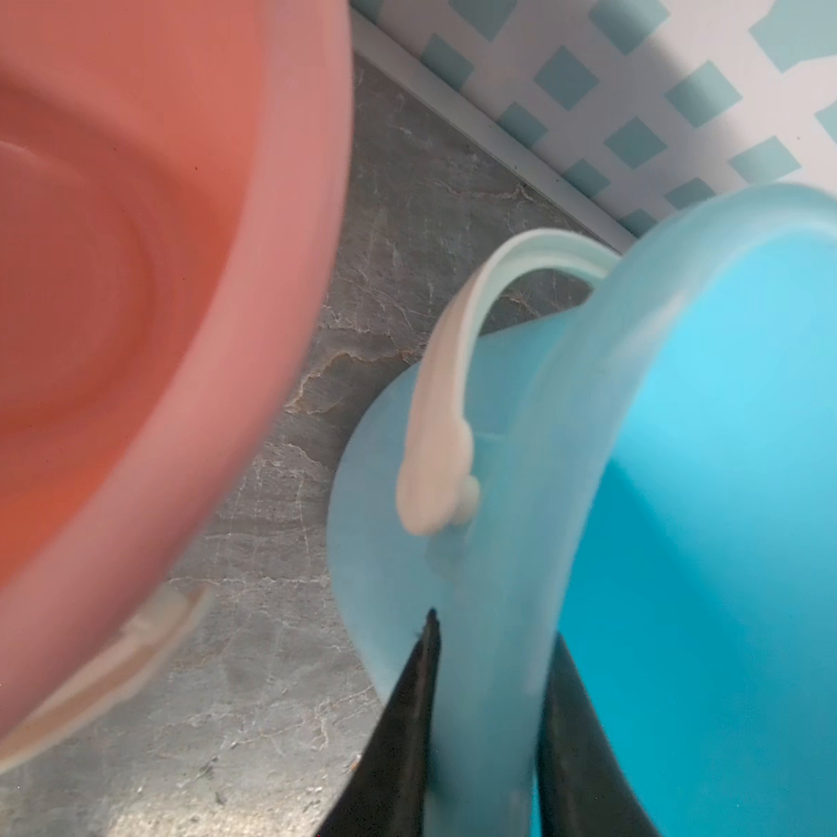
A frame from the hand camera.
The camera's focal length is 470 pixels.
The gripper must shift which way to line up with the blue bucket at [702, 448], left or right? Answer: Right.
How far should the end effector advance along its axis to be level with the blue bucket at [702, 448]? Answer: 10.0 cm.
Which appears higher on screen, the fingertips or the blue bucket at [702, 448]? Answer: The blue bucket at [702, 448].
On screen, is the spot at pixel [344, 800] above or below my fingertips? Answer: Below.
